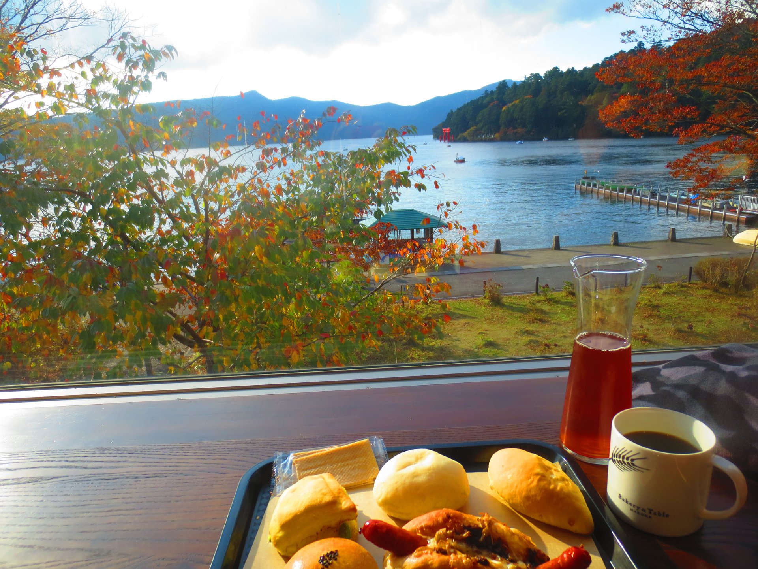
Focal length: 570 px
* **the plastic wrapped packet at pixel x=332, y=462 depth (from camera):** 0.48 metres
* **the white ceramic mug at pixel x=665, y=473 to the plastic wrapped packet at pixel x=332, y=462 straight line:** 0.25 metres
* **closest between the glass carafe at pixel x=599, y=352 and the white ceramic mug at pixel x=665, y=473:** the white ceramic mug
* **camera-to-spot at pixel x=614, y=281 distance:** 0.47 metres
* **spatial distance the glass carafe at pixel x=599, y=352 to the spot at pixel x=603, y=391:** 0.03 metres
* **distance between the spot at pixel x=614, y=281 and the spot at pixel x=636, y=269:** 0.02 metres
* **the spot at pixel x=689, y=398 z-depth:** 0.53 metres
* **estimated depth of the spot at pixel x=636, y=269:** 0.47 metres
